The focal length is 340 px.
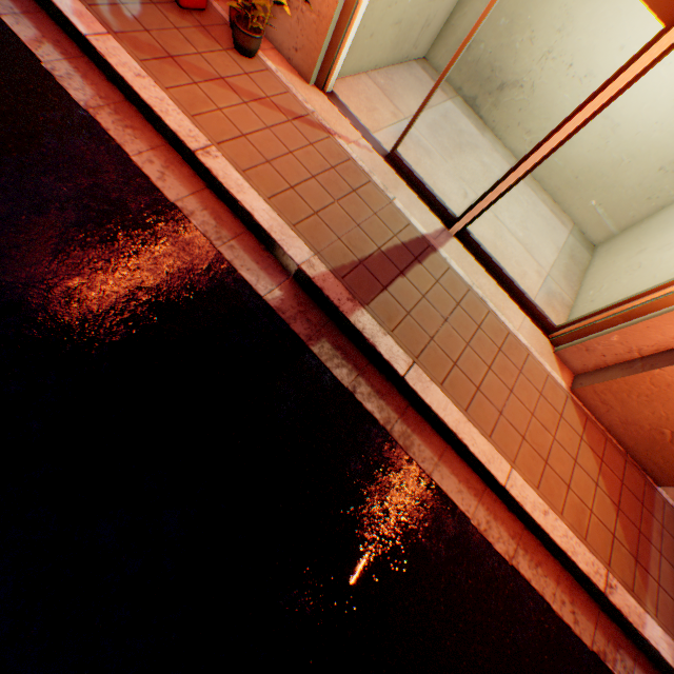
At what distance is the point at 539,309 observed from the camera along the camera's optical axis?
165 inches

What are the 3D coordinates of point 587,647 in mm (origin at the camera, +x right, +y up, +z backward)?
(2289, -2838, -3084)

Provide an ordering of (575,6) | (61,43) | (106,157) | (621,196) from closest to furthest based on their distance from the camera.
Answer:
(106,157), (61,43), (575,6), (621,196)

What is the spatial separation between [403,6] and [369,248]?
11.0ft

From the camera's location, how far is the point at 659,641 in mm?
3197

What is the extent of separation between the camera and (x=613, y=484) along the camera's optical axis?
148 inches

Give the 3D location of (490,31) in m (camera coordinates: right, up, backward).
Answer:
(2.33, 4.65, -5.12)

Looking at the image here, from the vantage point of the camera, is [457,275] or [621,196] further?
[621,196]

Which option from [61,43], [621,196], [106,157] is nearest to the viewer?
[106,157]

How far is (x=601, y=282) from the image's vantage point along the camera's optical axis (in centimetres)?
469

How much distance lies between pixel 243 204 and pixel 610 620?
208 inches

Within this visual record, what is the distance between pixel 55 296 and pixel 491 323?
4047mm

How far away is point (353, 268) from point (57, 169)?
2.53m

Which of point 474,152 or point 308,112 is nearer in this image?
point 308,112

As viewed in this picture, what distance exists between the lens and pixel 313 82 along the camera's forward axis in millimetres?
4113

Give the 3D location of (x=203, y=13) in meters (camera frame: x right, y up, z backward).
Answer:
(-1.49, 3.62, -3.77)

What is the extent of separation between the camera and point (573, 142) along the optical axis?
529 cm

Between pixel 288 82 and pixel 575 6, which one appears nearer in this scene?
pixel 288 82

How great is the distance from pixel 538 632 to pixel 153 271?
447cm

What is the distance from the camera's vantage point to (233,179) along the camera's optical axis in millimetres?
3082

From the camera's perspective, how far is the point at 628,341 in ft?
11.8

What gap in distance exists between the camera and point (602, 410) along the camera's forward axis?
3.93 m

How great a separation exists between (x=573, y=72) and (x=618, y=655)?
705 centimetres
